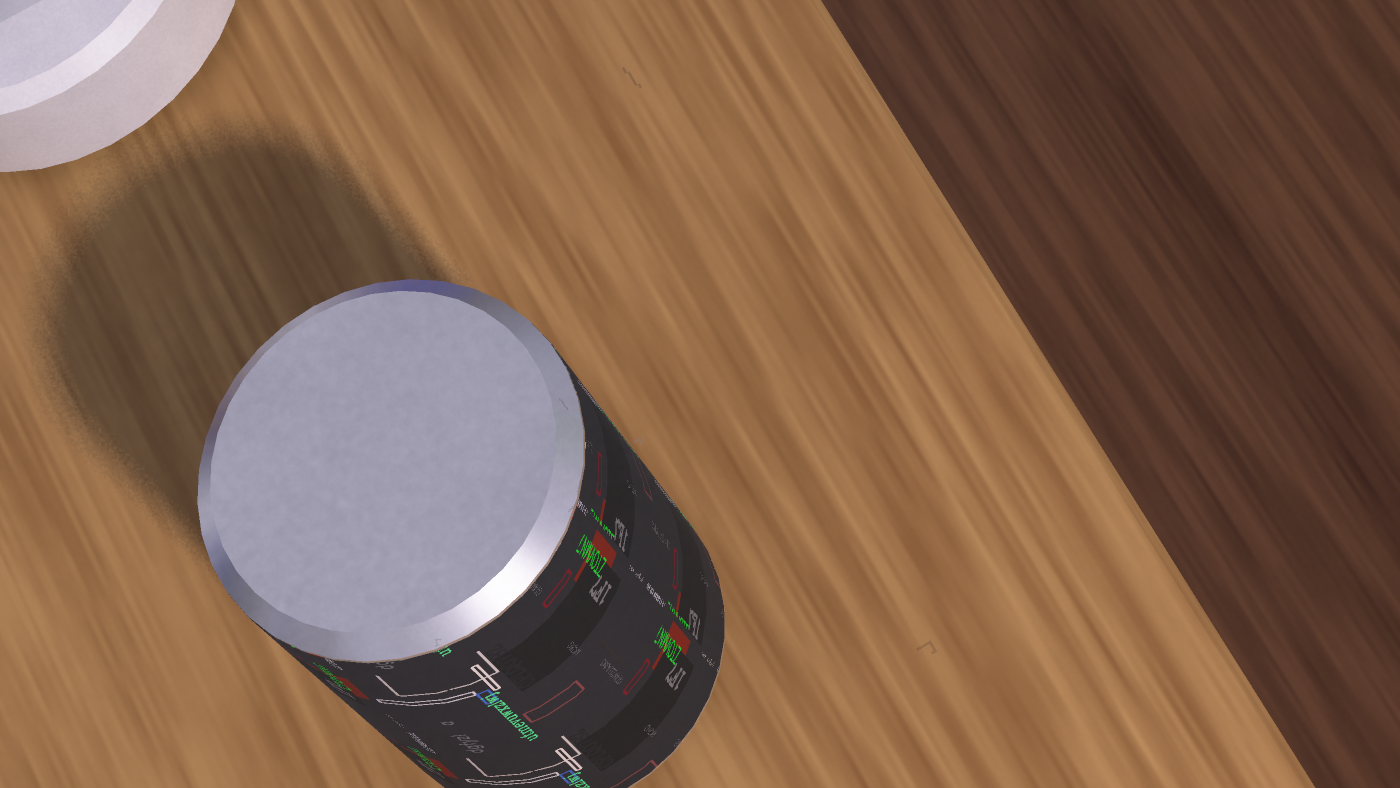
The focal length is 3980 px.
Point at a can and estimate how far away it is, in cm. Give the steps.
Pixel: (461, 542)
Edge pixels: (329, 687), (604, 412)
Apparent span = √((604 − 329)² + (687 − 412)²) = 389 px
Physical span ≈ 7.1 cm
Distance = focal length × physical span / apparent span = 3980 × 7.1 / 389 = 72.6 cm
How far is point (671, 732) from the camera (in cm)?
79.1
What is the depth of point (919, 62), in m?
1.559
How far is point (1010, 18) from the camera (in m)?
1.556
